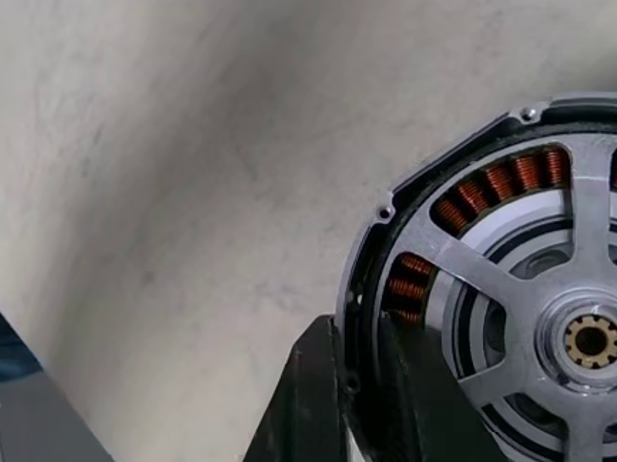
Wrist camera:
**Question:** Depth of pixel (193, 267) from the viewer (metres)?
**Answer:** It's about 0.206 m away.

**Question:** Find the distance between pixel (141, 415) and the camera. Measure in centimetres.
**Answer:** Estimated at 21.9 cm.

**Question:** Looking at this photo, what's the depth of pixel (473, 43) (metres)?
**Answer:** The camera is 0.152 m from pixel (473, 43).

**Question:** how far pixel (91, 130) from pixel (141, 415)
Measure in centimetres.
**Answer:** I'd say 12.5 cm.

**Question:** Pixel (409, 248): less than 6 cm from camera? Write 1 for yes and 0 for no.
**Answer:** 0

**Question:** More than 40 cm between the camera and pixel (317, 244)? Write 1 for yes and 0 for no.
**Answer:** 0

